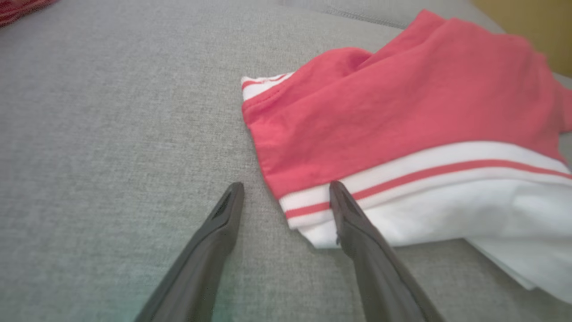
please estimate depth for the point at (101, 59) 5.3 in
please estimate depth for the point at (352, 140) 4.2 in
please estimate depth for the point at (448, 271) 3.8 in
please estimate depth for the point at (264, 137) 4.3 in
please estimate depth for the point at (379, 113) 4.1 in
please estimate depth for the point at (398, 224) 3.7 in
Tell me the distance from the viewpoint to the point at (188, 288). 2.2 in
